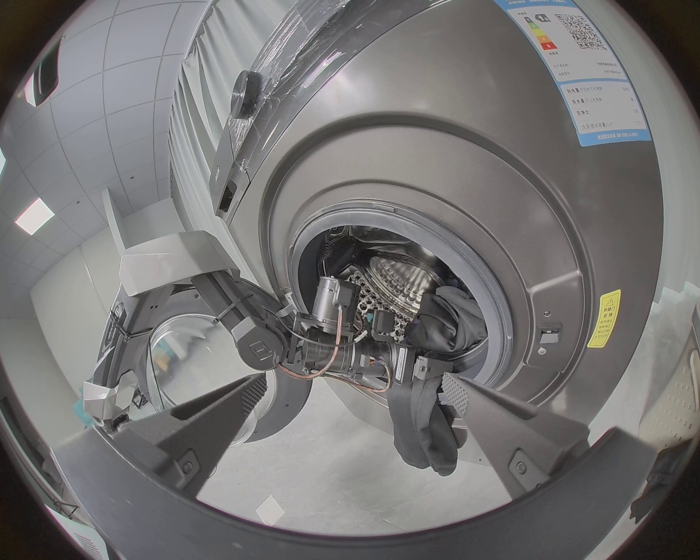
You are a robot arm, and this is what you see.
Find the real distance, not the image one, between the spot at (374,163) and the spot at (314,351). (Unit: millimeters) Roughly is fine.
207 mm
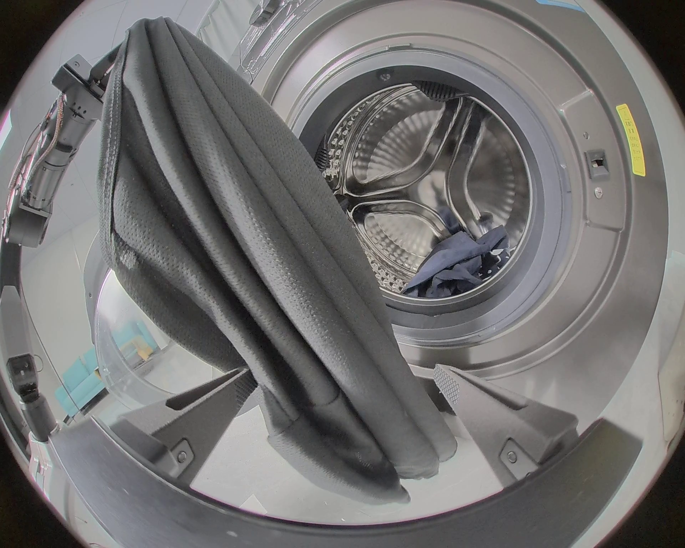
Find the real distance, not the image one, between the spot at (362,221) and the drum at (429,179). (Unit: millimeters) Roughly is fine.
226 mm
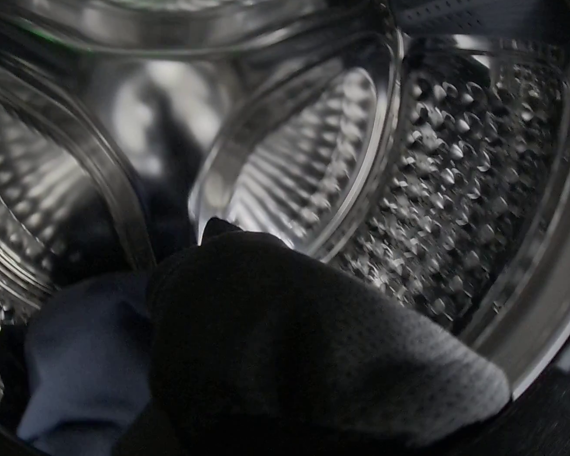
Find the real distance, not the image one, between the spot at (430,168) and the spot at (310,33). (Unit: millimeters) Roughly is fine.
184 mm
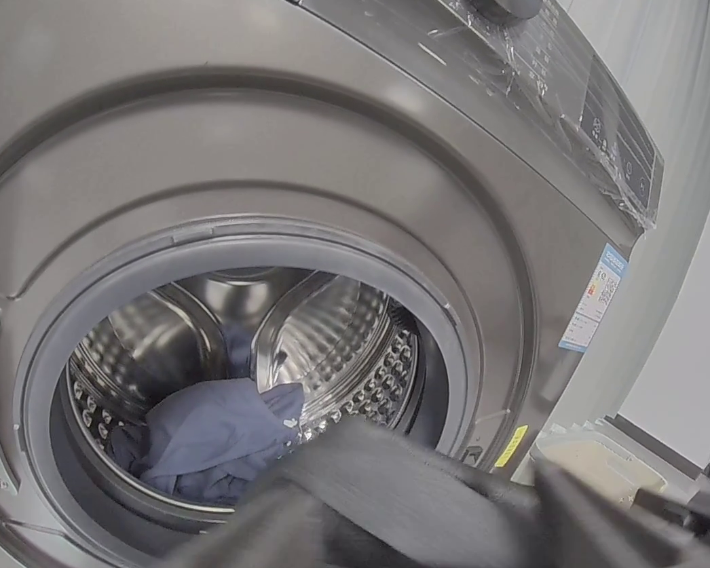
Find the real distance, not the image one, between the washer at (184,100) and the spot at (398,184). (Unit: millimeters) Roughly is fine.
116 mm
